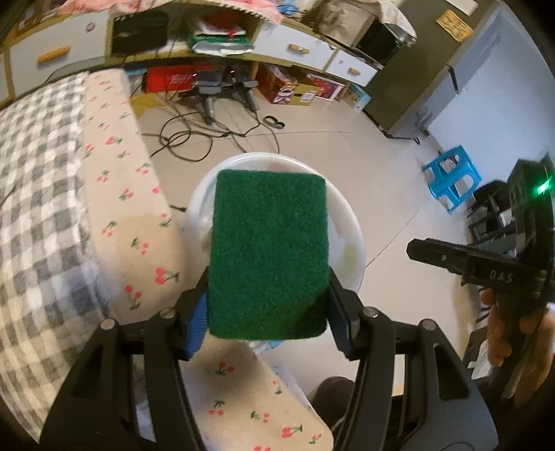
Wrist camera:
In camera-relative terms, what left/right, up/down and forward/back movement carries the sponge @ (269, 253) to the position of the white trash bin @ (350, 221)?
9.5 cm to the right, 1.2 cm up, 13.9 cm forward

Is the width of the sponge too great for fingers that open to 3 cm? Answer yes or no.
Yes

